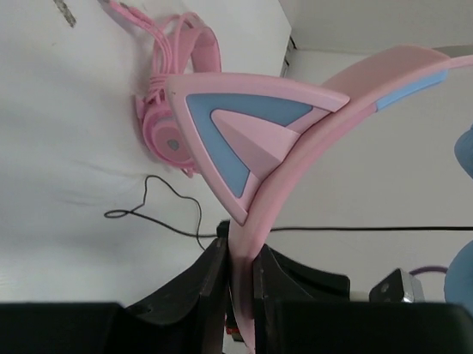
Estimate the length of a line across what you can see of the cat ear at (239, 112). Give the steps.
Real size ≈ 3.7 cm
Endpoints: (194, 74), (287, 154)
Size in pixels = sqrt((287 - 194)^2 + (154 - 74)^2) = 123 px
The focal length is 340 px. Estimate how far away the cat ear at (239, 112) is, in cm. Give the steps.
Distance = focal length * real size / size in pixels = 340 * 3.7 / 123 = 10.2 cm
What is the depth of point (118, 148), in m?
0.439
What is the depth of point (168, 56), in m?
0.396
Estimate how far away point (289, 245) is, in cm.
90.0
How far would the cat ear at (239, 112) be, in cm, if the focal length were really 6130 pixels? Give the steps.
Distance = focal length * real size / size in pixels = 6130 * 3.7 / 123 = 184.4 cm
